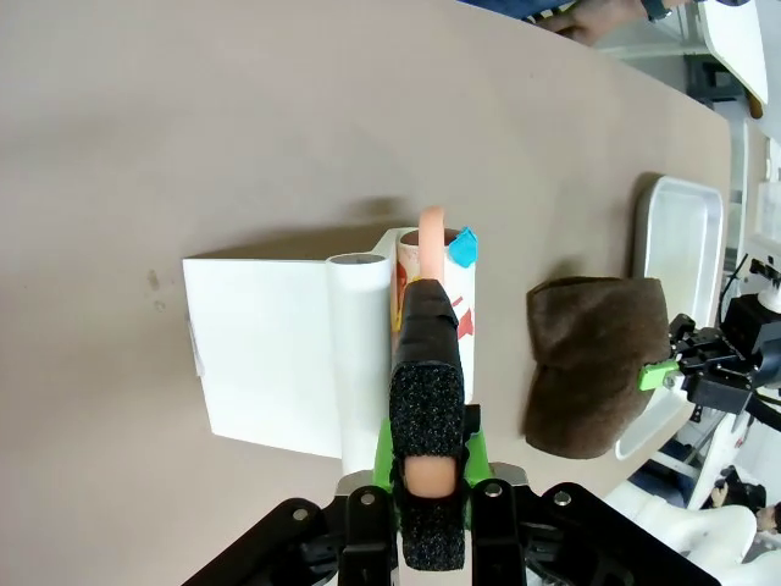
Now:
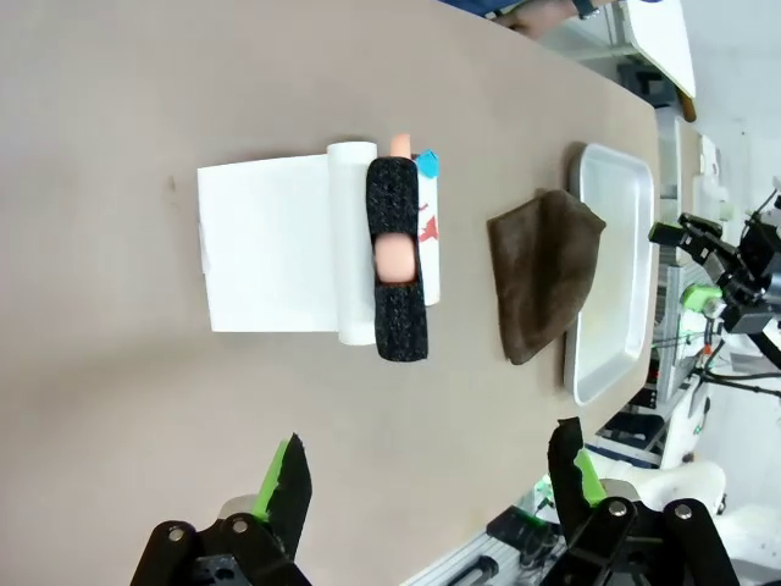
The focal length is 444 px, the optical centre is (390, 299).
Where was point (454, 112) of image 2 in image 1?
[506, 154]
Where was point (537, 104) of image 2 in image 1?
[605, 132]
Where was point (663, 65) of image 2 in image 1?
[735, 69]
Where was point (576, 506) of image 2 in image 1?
on the gripper
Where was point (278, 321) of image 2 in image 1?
[279, 436]
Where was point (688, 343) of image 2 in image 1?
hidden
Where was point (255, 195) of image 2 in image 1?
[247, 300]
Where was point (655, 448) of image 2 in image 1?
[695, 461]
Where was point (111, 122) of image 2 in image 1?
[77, 209]
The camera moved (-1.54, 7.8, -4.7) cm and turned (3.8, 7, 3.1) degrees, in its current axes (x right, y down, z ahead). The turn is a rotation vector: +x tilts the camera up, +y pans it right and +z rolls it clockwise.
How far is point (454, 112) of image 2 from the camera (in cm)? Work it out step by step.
Same point in image 1: (506, 154)
Lens distortion: too large to triangulate
Depth ~ 37.7 cm
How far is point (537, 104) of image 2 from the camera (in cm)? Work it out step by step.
Same point in image 1: (605, 132)
Lens distortion: too large to triangulate
Depth ~ 45.9 cm
